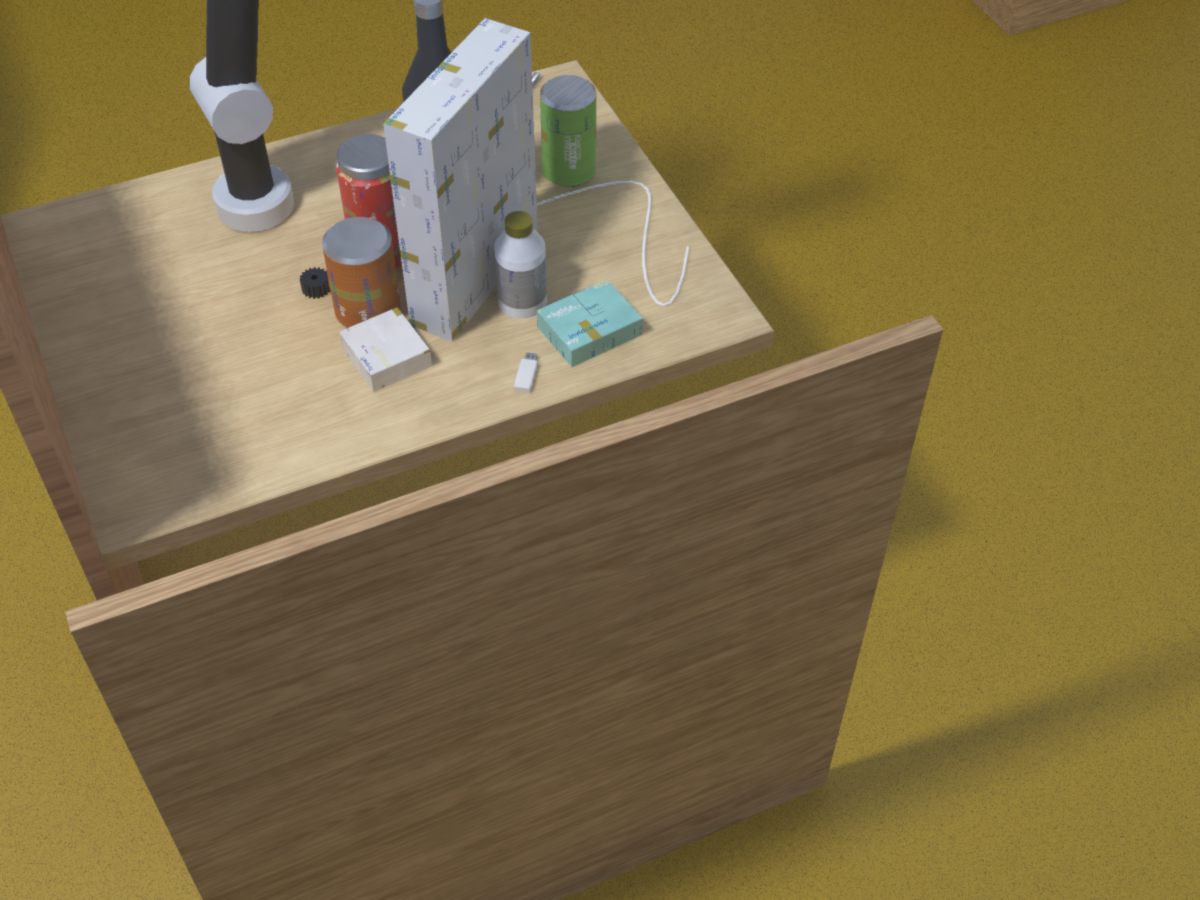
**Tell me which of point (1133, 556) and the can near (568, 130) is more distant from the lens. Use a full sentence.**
When point (1133, 556) and the can near (568, 130) are compared by camera distance, the farther is point (1133, 556).

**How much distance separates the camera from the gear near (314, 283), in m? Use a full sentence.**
The gear near (314, 283) sits 1.69 m from the camera.

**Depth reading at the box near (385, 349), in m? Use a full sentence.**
In camera coordinates, the box near (385, 349) has a depth of 1.61 m.

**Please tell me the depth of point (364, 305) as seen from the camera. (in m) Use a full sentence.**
Point (364, 305) appears at a camera distance of 1.63 m.

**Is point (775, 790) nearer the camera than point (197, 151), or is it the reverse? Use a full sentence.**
Of the two, point (775, 790) and point (197, 151), the one nearest the camera is point (775, 790).

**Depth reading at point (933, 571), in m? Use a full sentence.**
The camera is separated from point (933, 571) by 2.25 m.

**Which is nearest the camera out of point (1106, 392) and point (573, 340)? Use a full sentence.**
Between point (1106, 392) and point (573, 340), the one closer to the camera is point (573, 340).

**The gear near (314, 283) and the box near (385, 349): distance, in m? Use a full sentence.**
From the gear near (314, 283) to the box near (385, 349) it is 0.14 m.

